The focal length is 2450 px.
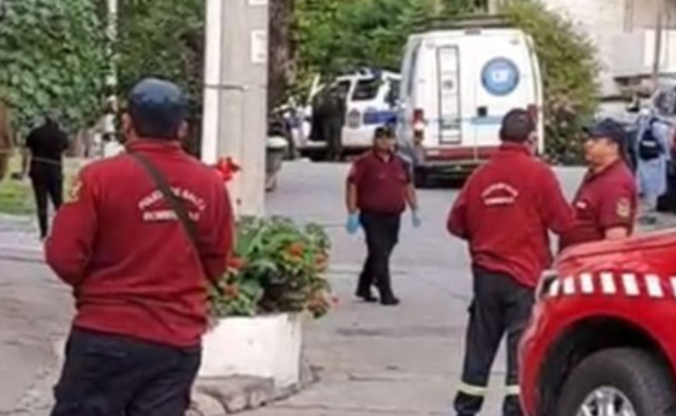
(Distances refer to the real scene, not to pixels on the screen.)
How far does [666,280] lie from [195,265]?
279cm

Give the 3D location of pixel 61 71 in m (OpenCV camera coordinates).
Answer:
(-4.57, -2.26, 40.35)

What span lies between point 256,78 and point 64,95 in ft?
81.3

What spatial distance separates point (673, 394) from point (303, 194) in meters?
26.8

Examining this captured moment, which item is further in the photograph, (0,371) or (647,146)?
(647,146)

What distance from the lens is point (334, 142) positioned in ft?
166

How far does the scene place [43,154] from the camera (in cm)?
2744

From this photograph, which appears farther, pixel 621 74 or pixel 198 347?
pixel 621 74

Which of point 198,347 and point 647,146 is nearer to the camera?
point 198,347

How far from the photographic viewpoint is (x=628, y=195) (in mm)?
13266

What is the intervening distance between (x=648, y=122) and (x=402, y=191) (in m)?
13.6

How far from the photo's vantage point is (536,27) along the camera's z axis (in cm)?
5106

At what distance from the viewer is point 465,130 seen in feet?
126

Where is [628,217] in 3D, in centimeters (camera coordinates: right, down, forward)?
(156, 5, 1323)

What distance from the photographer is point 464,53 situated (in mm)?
38895

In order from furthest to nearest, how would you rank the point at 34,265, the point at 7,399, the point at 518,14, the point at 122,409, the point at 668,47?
1. the point at 668,47
2. the point at 518,14
3. the point at 34,265
4. the point at 7,399
5. the point at 122,409

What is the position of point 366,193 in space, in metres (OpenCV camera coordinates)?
(0.26, -0.13, 22.28)

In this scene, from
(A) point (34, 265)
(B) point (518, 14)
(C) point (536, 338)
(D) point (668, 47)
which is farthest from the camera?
(D) point (668, 47)

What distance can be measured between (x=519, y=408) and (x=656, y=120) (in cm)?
2483

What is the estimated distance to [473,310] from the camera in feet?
41.4

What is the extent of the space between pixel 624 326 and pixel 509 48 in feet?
94.3

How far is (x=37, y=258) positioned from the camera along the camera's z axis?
25.3 meters

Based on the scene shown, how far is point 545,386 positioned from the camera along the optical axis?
1086 cm
